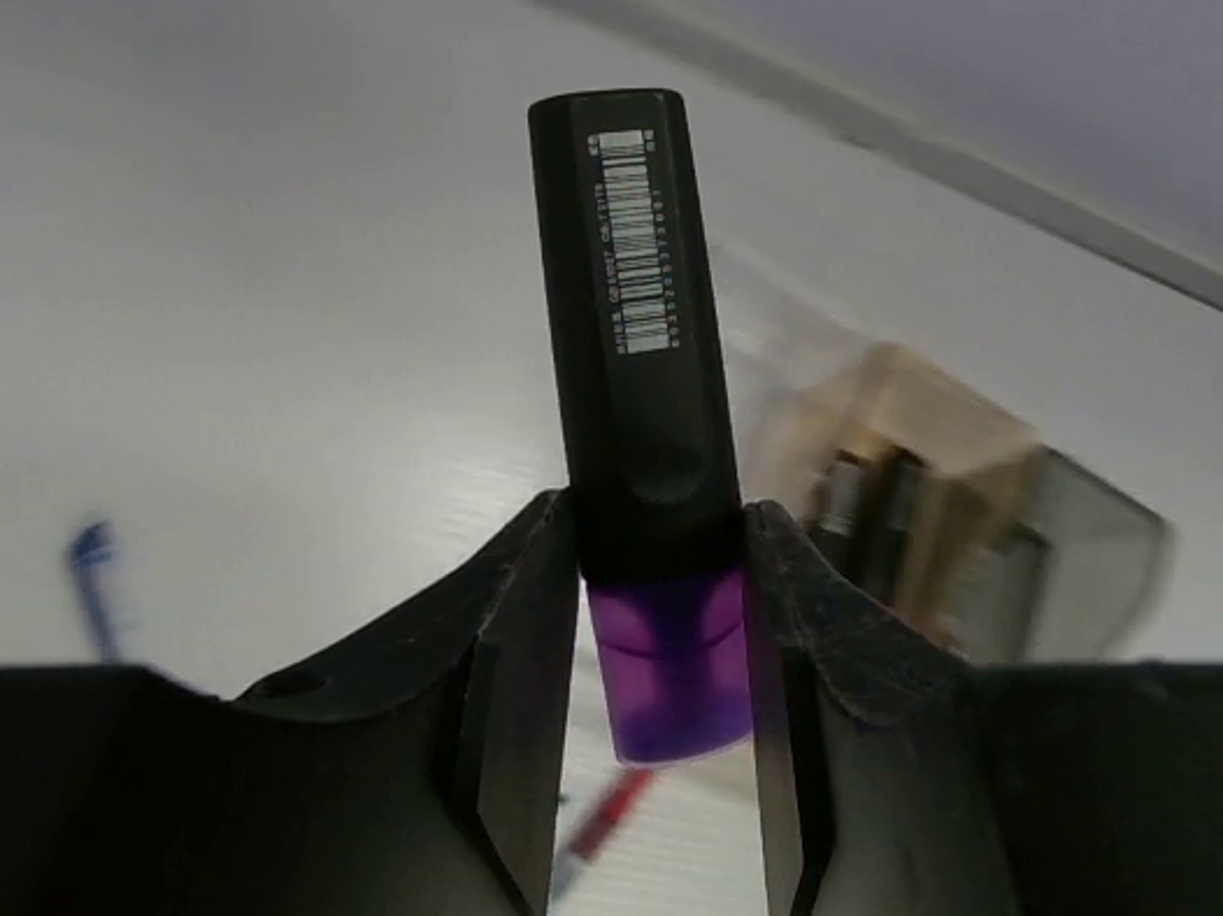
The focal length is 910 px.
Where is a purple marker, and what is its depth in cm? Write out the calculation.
Location: (635, 342)
Endpoints: (566, 435), (730, 414)
Span in the image = √((730 - 566)² + (435 - 414)²) = 165 px
Actual span ≈ 2.5 cm
Distance = focal length · actual span / span in the image = 910 · 2.5 / 165 = 13.8 cm
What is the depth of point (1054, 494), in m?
0.375
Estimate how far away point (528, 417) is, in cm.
34.8
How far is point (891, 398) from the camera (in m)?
0.398
